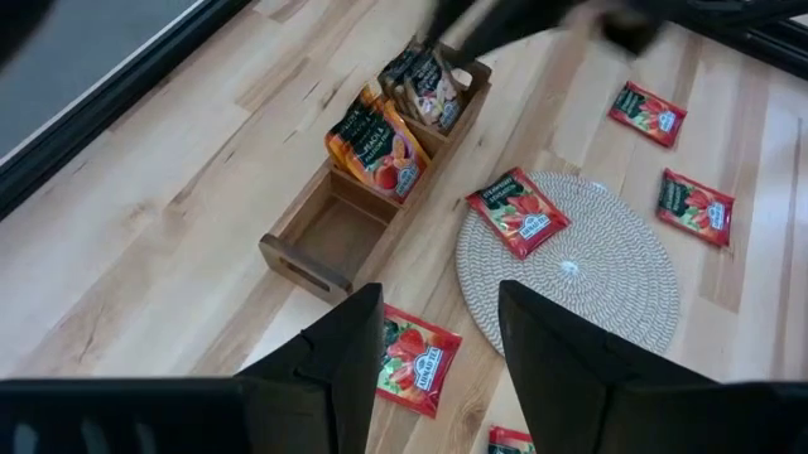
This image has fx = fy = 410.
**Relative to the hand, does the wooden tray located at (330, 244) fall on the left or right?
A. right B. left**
B. left

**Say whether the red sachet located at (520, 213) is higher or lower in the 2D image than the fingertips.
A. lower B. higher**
B. higher

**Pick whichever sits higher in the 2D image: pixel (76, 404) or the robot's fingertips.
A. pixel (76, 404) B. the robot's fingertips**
B. the robot's fingertips

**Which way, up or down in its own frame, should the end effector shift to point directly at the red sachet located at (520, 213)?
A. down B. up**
A. down

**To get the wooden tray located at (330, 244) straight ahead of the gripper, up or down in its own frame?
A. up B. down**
B. down

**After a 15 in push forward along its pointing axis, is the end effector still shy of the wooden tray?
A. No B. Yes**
A. No

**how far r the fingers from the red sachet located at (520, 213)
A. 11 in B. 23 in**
A. 11 in

